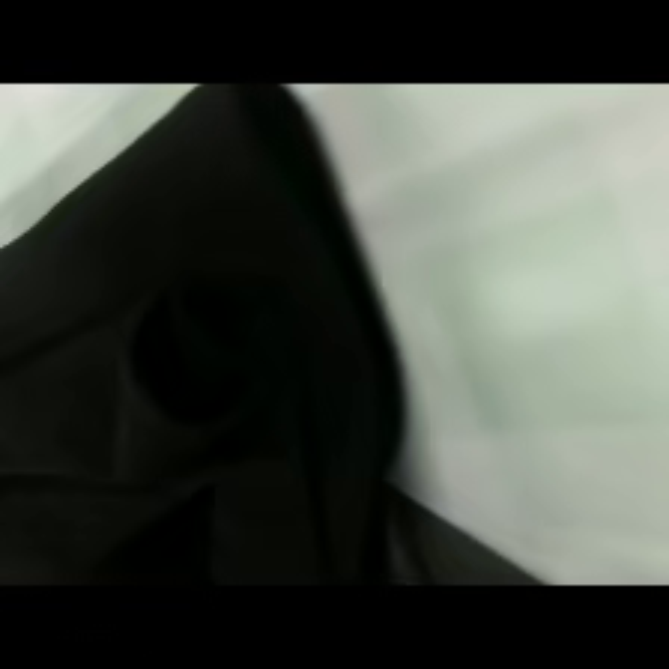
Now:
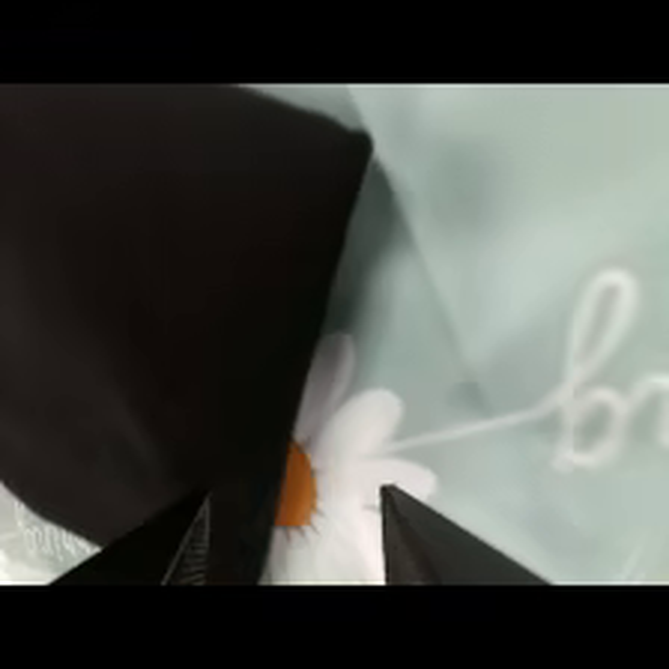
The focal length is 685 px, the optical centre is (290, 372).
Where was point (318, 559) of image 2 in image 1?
out of view
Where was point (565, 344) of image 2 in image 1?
out of view
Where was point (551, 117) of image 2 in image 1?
out of view
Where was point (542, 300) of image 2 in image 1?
out of view
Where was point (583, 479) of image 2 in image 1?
out of view
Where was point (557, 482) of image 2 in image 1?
out of view
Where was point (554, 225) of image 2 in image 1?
out of view
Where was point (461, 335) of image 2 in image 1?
out of view
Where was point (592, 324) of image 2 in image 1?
out of view
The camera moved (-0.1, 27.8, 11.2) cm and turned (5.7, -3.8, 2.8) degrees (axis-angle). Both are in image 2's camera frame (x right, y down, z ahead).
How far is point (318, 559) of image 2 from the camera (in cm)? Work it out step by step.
Match in image 1: out of view, so can't triangulate
Depth ≈ 22.4 cm
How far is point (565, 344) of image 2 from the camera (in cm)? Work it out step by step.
Match in image 1: out of view, so can't triangulate
Depth ≈ 14.6 cm
